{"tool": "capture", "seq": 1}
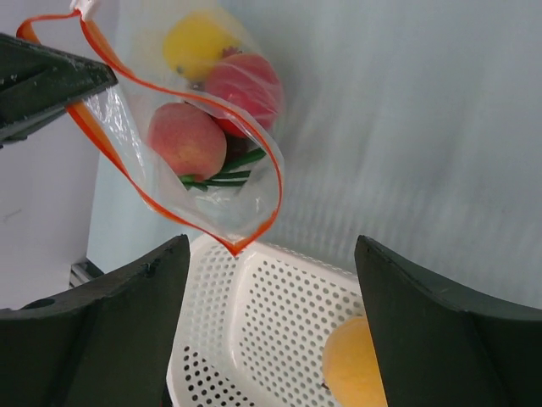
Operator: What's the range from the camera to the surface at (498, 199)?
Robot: Around 10.4 inches
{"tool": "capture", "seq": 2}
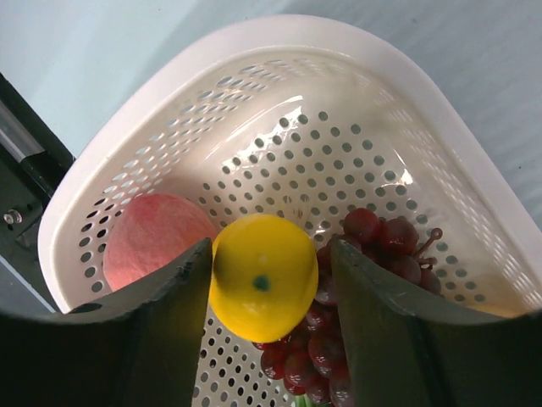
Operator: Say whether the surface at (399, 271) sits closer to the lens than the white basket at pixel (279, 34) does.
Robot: No
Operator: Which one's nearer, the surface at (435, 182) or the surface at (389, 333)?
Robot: The surface at (389, 333)
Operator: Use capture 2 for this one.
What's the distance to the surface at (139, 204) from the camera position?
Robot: Around 8.0 inches
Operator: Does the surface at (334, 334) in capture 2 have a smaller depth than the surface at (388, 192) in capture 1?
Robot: Yes
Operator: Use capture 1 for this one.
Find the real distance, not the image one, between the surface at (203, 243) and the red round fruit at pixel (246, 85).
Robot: Around 6.4 inches
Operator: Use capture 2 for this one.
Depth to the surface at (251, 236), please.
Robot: Around 6.1 inches
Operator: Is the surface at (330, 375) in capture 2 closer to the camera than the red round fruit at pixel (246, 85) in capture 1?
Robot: Yes
